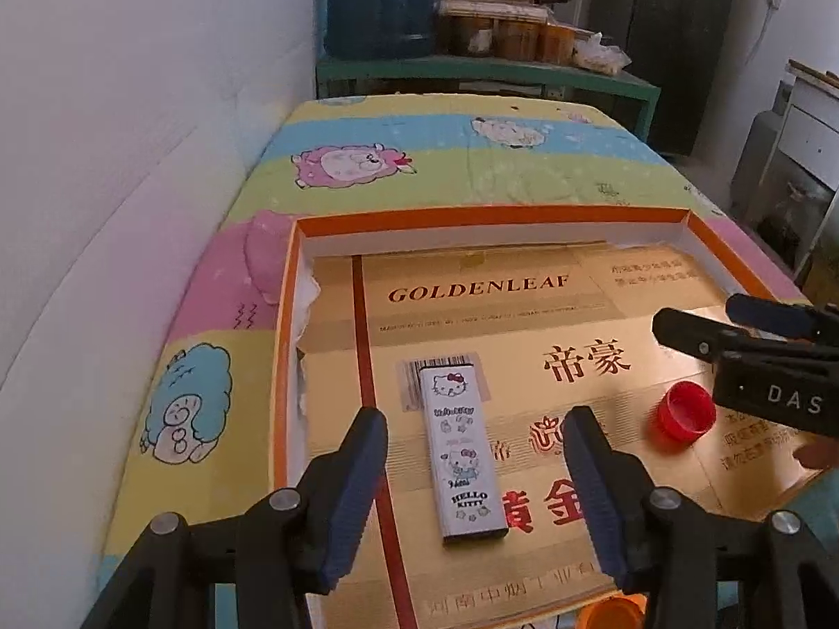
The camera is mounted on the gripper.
### Splitting the image down the middle and listing items per half, on which half's list, left or right, does the red bottle cap at (685, 414) appear? Format: JSON
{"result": "right"}

### A list sorted from nearest to farthest from the camera puts the red bottle cap at (685, 414) before the orange cap at (608, 627). Is that order wrong or correct? Format: JSON
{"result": "wrong"}

### Moving straight from the camera at a steady speed, which of the red bottle cap at (685, 414) or the orange cap at (608, 627) would be reached later? Format: JSON
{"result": "the red bottle cap"}

